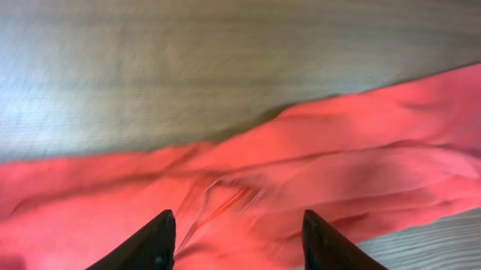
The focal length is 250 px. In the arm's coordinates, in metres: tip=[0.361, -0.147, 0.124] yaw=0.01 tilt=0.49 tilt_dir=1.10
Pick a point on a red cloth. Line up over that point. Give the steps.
Red cloth: at (366, 157)
Spot straight below the gripper: (205, 169)
Offset right in the picture ≈ 0.168 m
Offset up in the picture ≈ 0.008 m
Picture right, in the arm's axes = (cos(yaw), sin(yaw)) = (cos(0.01), sin(0.01)) = (1.000, 0.010)
Picture up, in the arm's axes = (-sin(yaw), cos(yaw)) = (-0.010, 1.000)
Move = offset right * picture right + offset up * picture up = 0.168 * (1.000, 0.010) + 0.008 * (-0.010, 1.000) = (0.168, 0.010) m
Goal = tip + move = (0.361, -0.147) + (0.168, 0.010) = (0.529, -0.137) m
Length of the move = sqrt(0.168^2 + 0.010^2) = 0.168 m
Lined up already (within 0.02 m)? 0.168 >= 0.02, so no
